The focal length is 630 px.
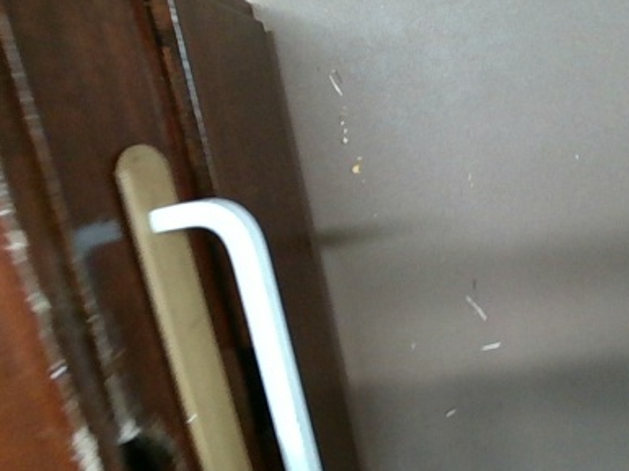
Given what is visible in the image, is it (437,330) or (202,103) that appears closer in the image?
(202,103)

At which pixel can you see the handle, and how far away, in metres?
(271, 396), 0.205 metres

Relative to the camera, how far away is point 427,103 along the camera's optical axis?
0.330 metres

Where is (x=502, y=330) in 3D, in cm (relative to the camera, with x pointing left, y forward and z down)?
(-10.5, 34.0, 5.2)

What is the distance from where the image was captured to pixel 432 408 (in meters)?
0.360

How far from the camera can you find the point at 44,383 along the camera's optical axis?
16.5 centimetres

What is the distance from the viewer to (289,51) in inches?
13.61

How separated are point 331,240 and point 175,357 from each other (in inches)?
6.67

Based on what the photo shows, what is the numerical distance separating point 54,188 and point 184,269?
5.7 centimetres

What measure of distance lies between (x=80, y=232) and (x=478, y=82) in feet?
0.721

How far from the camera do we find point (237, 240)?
0.202 meters

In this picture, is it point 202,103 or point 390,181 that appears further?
point 390,181

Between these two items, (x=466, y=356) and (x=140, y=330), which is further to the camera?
(x=466, y=356)

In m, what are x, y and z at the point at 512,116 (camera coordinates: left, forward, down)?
(-0.101, 0.320, -0.060)

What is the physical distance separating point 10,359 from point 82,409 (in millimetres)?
22

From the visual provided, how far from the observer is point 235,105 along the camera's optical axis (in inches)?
11.00

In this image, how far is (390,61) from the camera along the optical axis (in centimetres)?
33.2

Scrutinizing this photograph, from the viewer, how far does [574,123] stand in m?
0.312
